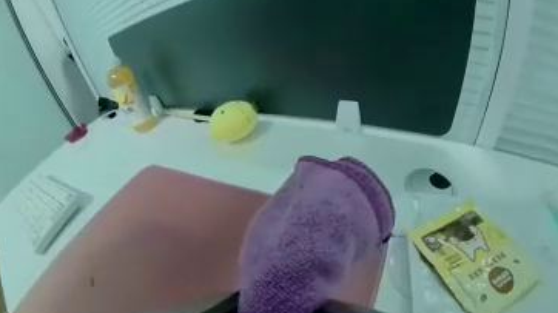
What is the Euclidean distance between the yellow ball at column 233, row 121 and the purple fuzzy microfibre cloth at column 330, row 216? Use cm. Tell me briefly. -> Roughly 32.9cm.
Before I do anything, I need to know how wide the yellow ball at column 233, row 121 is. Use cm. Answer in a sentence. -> I'd estimate 8.2cm.
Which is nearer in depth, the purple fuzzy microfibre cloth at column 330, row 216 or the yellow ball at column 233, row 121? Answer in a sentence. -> The purple fuzzy microfibre cloth is closer to the camera.
